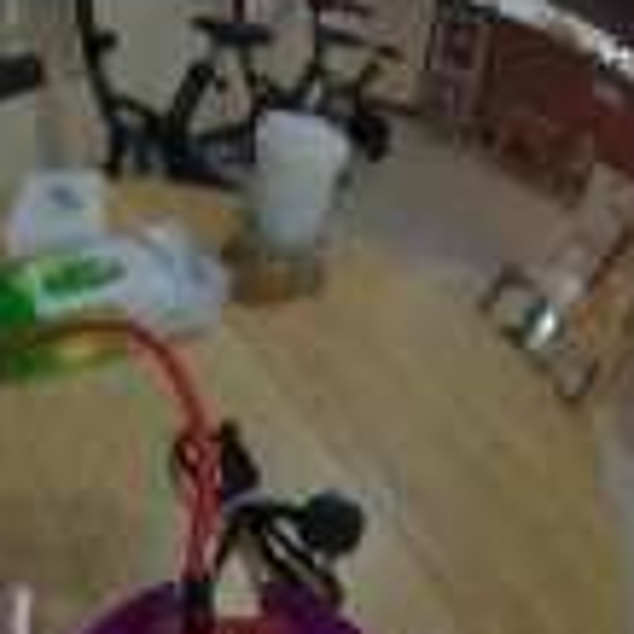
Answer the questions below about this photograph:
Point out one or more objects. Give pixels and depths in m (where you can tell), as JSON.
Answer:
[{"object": "round wooden table", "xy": [444, 474], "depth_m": 0.349}, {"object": "white cup", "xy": [293, 183], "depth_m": 0.464}, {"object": "green-and-white wipes pack", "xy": [95, 299], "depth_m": 0.349}, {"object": "red cable", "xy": [194, 444]}]

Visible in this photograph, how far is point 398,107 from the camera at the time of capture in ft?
21.710

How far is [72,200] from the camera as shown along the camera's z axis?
0.513 metres

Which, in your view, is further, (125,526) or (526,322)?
(526,322)

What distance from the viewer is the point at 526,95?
6.225 metres

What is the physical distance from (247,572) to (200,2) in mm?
3344

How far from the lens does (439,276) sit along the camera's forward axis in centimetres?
257.7

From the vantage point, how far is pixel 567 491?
0.366 meters

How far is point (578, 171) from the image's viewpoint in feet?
19.673

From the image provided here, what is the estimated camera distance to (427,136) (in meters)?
5.933

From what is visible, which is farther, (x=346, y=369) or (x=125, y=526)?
(x=346, y=369)

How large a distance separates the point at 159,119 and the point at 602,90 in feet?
22.018

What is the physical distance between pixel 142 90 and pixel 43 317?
2.784 m

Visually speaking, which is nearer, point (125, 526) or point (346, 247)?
point (125, 526)

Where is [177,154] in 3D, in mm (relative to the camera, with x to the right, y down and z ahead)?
(-503, -635, 1826)

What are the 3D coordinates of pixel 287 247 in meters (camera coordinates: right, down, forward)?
(-0.026, -0.068, 0.488)

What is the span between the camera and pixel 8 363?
0.311 m

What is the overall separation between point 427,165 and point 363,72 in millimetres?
1083
